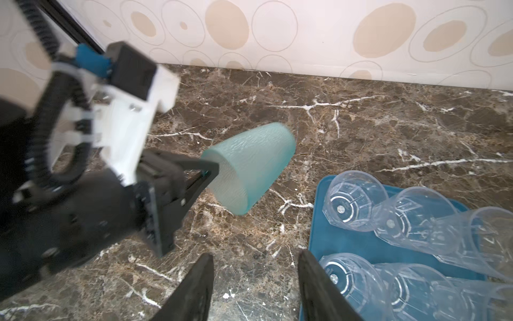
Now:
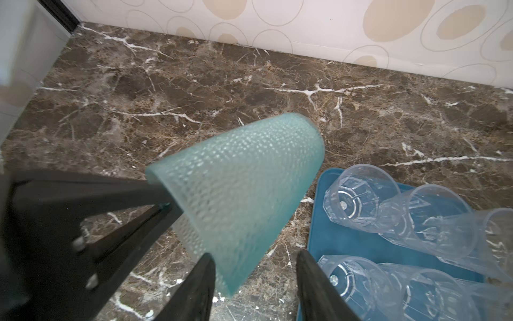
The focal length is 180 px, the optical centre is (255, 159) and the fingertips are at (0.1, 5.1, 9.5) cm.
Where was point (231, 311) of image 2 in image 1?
[241, 306]
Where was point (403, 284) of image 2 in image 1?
[402, 283]
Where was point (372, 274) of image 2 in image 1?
[367, 271]
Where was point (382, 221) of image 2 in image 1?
[376, 222]
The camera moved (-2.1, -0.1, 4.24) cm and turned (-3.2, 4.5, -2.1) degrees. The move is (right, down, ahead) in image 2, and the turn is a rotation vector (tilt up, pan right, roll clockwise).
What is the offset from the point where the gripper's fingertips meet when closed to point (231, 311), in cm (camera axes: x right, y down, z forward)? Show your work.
Match in image 1: (241, 306)
Lens distortion: small
Without the rotation = (241, 306) rotated by (3.2, -4.5, 2.1) degrees = (223, 290)
Parallax in y = 290 - 311 = -21 px
Pixels from centre = 290 - 159 = 131 px
Depth = (focal length · move down - pixels from centre · move ahead) / parallax = (180 · (-0.1) - 131 · 4.24) / (-21) = (-18 - 555.44) / (-21) = -573.44 / (-21) = 27.3 cm
Right of the camera ≈ -3.6 cm
Down from the camera ≈ 21.5 cm
From the fingertips = (right, down, depth) - fingertips = (-3.6, 21.5, 27.3) - (0.1, 5.1, 9.5) = (-3.7, 16.4, 17.8) cm
Between the fingers? no
